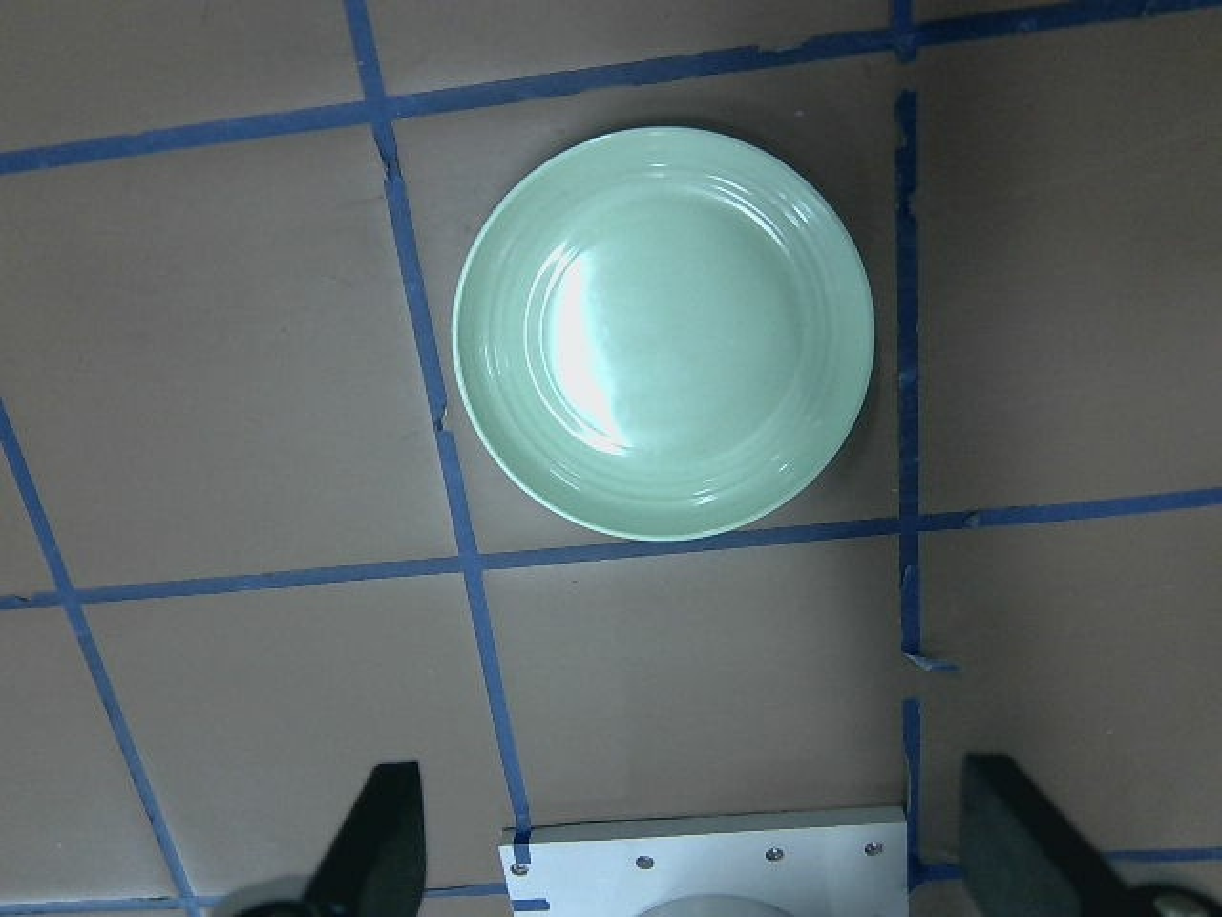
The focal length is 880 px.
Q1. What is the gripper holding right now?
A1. Nothing, it's empty.

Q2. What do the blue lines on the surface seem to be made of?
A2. They seem to be made of strips of adhesive tape.

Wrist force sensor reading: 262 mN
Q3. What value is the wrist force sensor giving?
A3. The wrist force sensor reads 262 mN.

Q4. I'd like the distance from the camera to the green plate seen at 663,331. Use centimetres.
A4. 43.8

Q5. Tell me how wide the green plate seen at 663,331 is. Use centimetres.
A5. 20.5

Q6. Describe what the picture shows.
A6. A shiny pale green plate sits on a brown surface marked with a grid of blue tape, with two dark gripper fingers and a metal plate with screws at the bottom edge.

